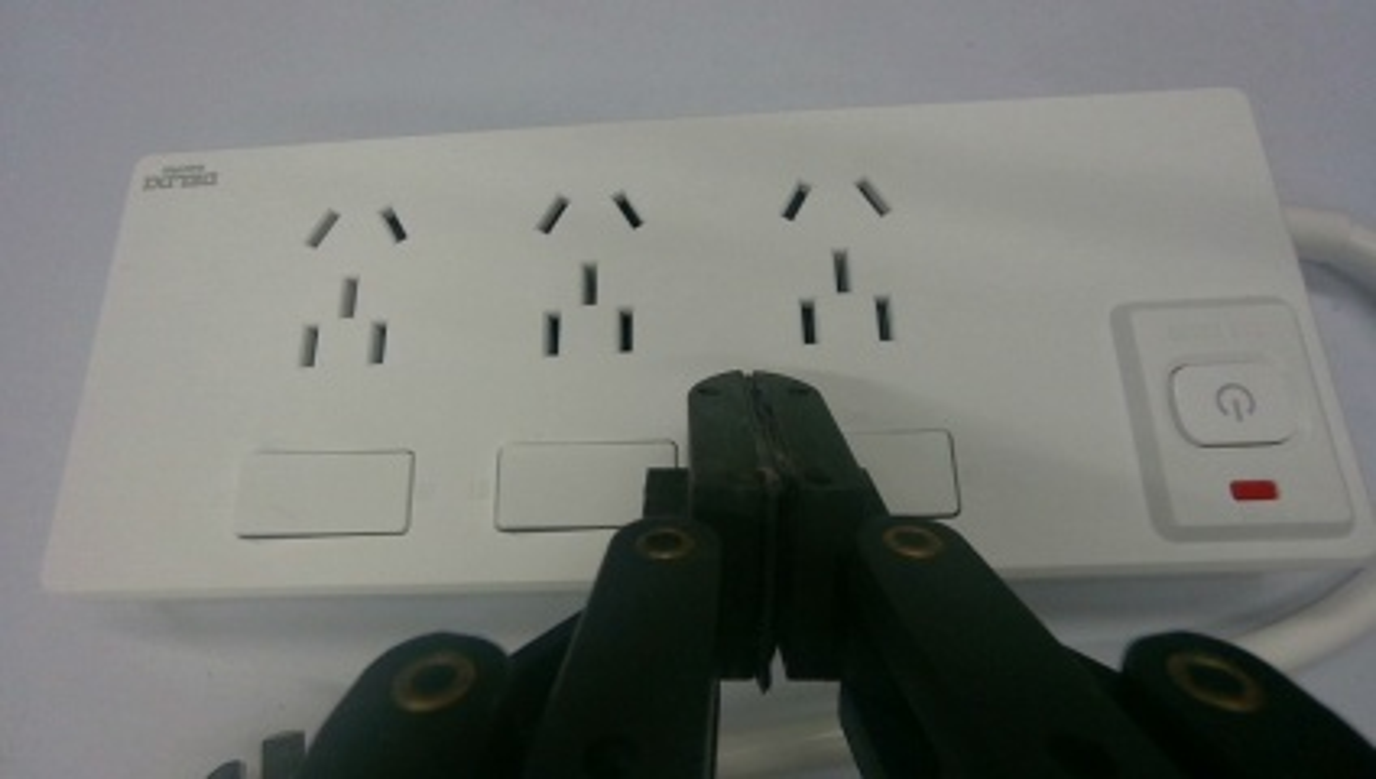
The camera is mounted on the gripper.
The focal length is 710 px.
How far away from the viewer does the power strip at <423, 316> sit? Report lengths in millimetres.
125
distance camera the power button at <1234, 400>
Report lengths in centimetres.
10.9
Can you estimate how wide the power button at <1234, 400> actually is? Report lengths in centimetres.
1.7
